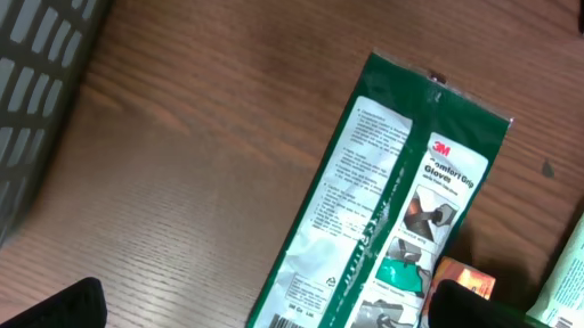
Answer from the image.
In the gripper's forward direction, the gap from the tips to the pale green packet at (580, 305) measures 15.7 cm.
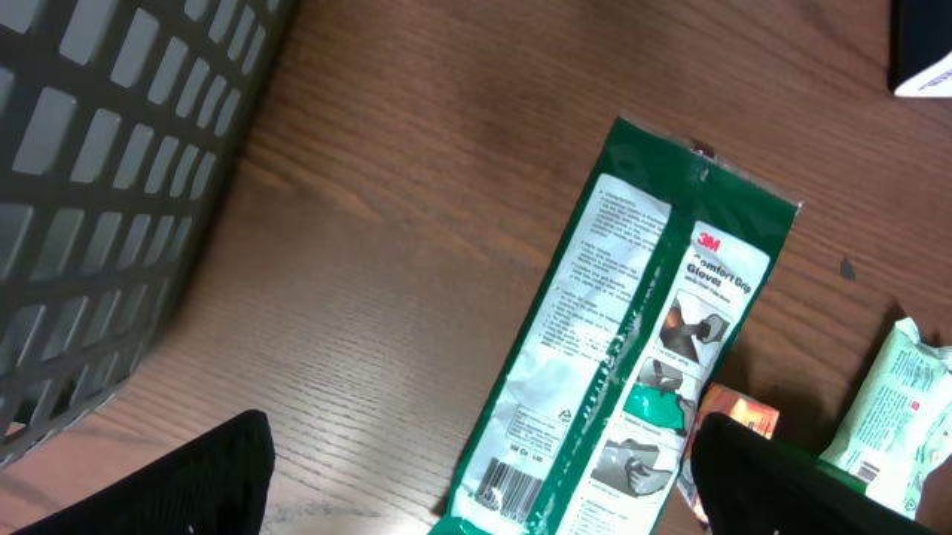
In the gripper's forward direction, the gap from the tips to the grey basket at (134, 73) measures 11.0 cm.
